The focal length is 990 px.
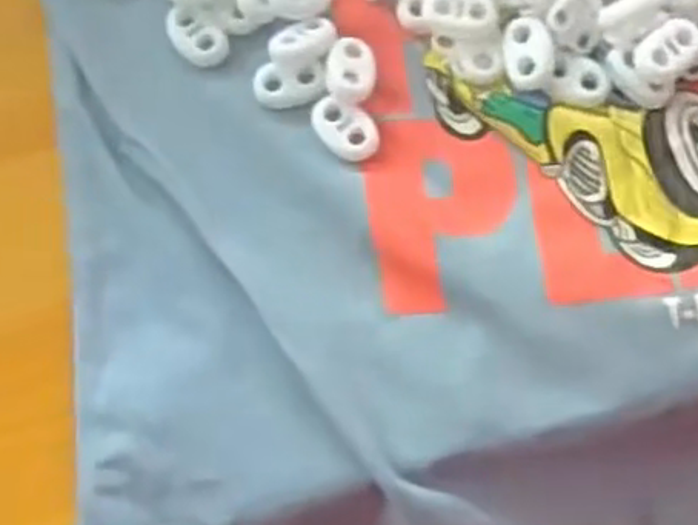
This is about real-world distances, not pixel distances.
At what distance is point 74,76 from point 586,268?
165 millimetres

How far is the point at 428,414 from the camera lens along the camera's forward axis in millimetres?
280

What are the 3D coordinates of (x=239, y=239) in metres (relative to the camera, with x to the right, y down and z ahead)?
(-0.032, -0.007, 0.294)

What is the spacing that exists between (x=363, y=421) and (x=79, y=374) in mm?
83

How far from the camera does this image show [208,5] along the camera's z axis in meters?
0.306

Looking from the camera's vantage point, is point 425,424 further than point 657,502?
No

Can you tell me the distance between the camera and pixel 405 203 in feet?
0.955

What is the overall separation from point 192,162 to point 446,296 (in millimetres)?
86

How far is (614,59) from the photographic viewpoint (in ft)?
0.949

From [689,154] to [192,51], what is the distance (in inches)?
6.05

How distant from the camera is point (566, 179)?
0.292 metres

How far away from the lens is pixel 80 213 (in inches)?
11.68

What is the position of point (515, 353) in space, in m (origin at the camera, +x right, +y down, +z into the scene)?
(0.047, 0.025, 0.281)

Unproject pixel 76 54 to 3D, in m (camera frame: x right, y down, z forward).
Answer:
(-0.085, -0.065, 0.308)

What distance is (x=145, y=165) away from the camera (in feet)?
0.981

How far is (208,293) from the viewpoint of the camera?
0.292m

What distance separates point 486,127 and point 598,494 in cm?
11.4

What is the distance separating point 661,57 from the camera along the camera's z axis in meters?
0.283

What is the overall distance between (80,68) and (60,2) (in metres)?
0.024
